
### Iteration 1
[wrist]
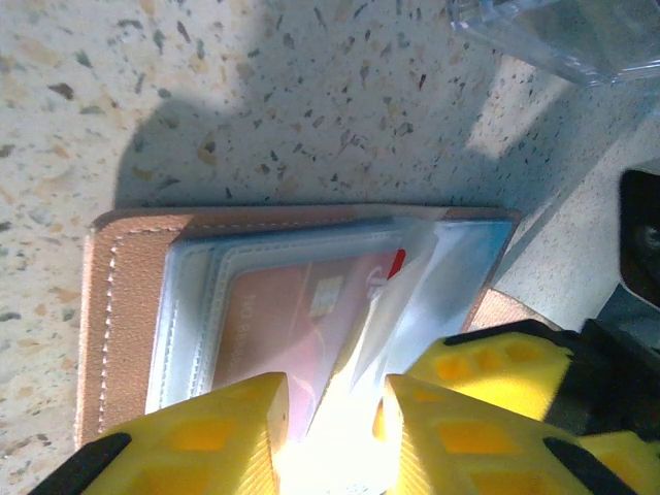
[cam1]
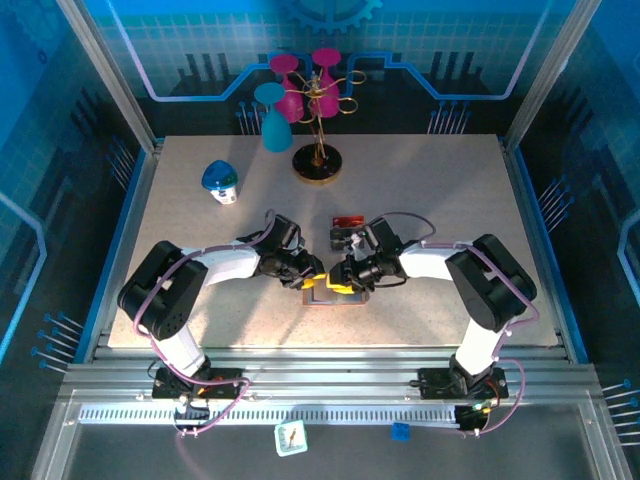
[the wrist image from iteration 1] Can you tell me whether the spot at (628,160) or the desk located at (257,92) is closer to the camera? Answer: the desk located at (257,92)

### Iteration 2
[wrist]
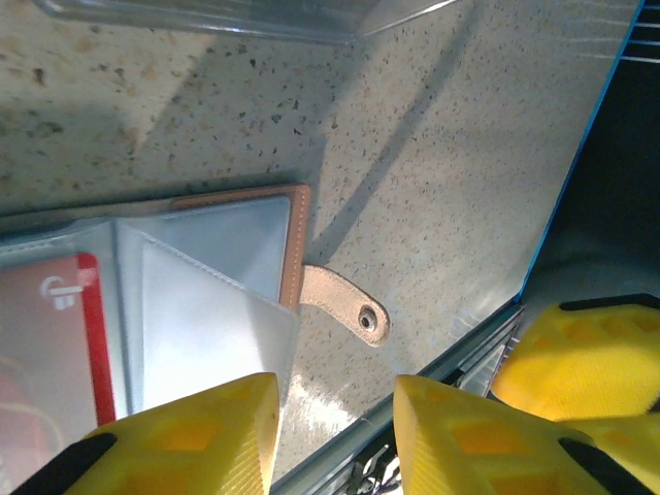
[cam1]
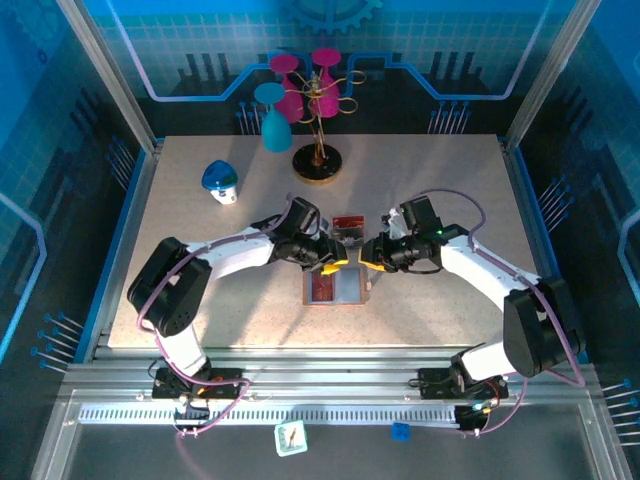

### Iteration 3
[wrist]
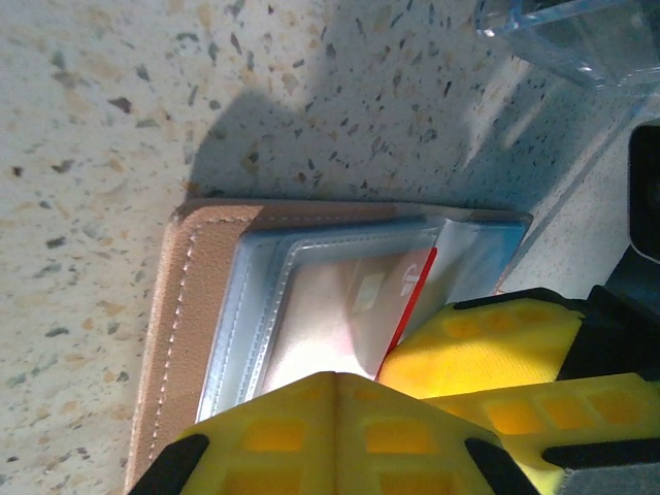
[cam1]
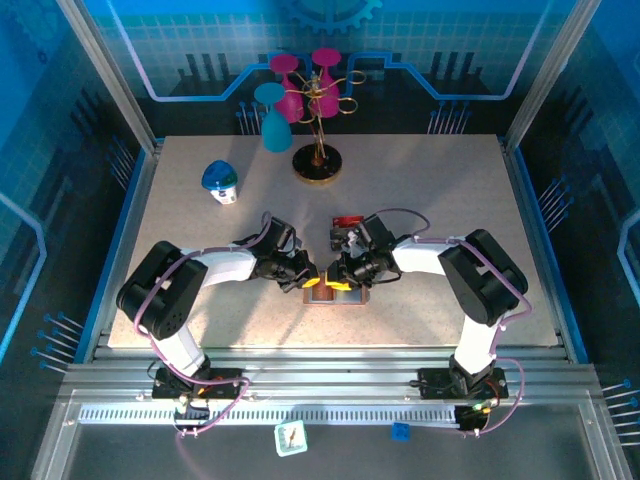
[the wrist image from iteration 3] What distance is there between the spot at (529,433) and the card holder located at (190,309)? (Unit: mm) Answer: ~78 millimetres
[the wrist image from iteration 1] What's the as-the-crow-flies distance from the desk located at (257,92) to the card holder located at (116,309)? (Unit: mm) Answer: ~46 millimetres
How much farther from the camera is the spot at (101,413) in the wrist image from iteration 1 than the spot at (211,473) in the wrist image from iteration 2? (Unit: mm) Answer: 26 millimetres
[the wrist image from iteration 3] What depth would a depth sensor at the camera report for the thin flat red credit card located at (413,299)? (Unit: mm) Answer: ~123 millimetres
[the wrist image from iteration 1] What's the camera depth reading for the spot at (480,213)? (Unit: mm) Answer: ~143 millimetres
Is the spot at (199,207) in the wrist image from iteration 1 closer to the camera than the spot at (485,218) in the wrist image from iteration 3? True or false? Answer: true
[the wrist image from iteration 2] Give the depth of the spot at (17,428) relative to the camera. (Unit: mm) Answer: ~109 millimetres
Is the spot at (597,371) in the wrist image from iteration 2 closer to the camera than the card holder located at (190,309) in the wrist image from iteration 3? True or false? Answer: false
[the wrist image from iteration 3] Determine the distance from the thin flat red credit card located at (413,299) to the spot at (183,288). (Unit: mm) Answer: ~74 millimetres
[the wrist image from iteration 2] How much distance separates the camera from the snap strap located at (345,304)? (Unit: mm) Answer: ~177 millimetres
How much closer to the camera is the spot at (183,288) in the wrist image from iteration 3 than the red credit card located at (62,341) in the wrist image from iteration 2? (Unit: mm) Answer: 40 millimetres
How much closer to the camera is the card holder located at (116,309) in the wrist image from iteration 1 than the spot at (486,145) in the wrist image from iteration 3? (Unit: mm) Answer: 58 millimetres
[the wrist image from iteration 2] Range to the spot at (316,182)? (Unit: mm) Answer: ~174 millimetres
